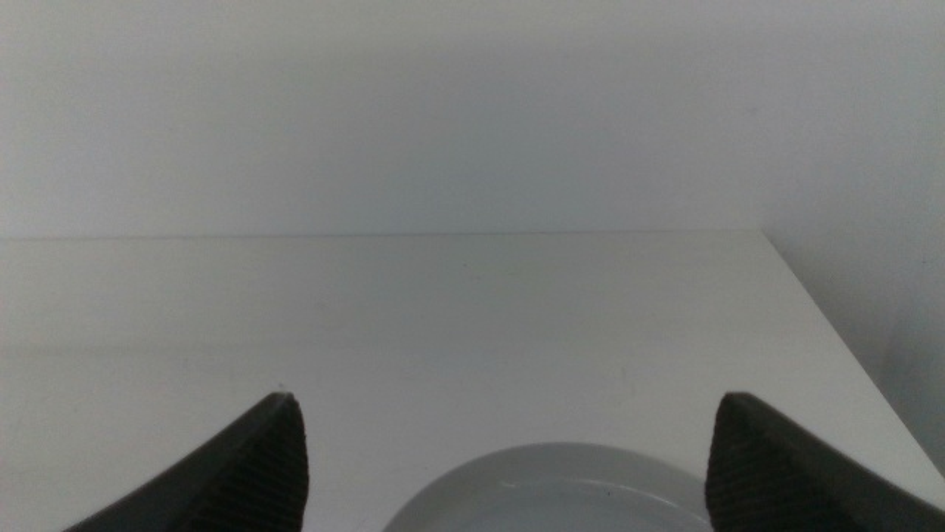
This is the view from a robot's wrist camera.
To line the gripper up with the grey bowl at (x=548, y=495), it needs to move 3.4 cm right.
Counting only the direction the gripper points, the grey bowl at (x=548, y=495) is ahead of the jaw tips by 18.2 cm.
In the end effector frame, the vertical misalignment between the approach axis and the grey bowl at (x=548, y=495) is 15.5 cm down.
